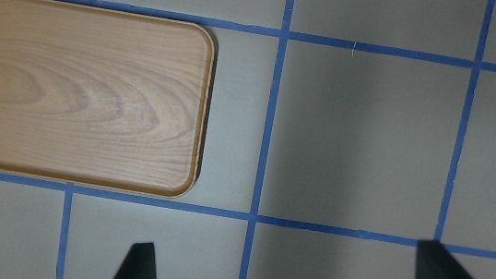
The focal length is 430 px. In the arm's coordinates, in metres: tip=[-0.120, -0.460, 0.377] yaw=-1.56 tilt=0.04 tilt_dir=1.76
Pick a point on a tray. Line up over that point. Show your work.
Tray: pixel (88, 95)
Spot straight below the gripper: (270, 109)
Gap right in the picture ≈ -0.230 m
Gap up in the picture ≈ 0.018 m
Picture right, in the arm's axes = (cos(yaw), sin(yaw)) = (cos(-1.56), sin(-1.56)) = (0.011, -1.000)
Picture up, in the arm's axes = (-sin(yaw), cos(yaw)) = (1.000, 0.011)
Move = gap right × picture right + gap up × picture up = -0.230 × (0.011, -1.000) + 0.018 × (1.000, 0.011) = (0.015, 0.230) m
Target = tip + move = (-0.120, -0.460) + (0.015, 0.230) = (-0.105, -0.230) m
Length of the move = √(0.015² + 0.230²) = 0.230 m
Lined up to begin with (within 0.02 m)? 0.230 ≥ 0.02, so no
